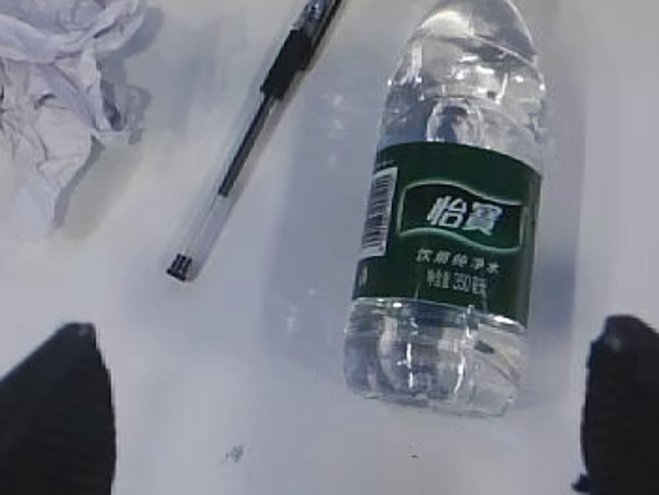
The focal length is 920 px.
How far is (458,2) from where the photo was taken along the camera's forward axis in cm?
33.2

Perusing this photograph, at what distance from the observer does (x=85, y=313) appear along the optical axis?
371 mm

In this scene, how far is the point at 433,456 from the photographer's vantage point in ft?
1.113

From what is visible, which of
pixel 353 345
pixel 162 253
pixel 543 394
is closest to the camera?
pixel 353 345

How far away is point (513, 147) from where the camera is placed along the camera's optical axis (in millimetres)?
308

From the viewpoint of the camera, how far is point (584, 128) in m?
0.358

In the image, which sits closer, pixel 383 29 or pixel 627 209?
pixel 627 209

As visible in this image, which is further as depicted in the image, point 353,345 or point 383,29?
point 383,29

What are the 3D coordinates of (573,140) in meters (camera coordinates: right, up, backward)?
(0.095, 0.042, -0.357)

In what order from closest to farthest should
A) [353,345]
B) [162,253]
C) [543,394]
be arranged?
[353,345]
[543,394]
[162,253]

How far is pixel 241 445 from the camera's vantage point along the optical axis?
35.1 cm

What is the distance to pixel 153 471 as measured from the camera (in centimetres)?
35.4

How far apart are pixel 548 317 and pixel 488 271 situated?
0.059 meters

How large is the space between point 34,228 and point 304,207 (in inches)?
4.14

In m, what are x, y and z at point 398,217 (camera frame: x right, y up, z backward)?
(0.023, 0.010, -0.305)

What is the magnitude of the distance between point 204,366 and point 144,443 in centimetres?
3.5

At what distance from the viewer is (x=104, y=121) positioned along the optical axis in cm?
35.3

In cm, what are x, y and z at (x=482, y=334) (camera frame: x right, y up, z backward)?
(4.8, -2.7, -29.3)

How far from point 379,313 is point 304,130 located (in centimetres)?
10.6

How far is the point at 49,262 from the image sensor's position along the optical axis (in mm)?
379

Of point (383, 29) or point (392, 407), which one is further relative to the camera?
point (383, 29)

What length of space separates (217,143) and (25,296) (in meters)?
0.097

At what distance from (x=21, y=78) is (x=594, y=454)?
0.296m
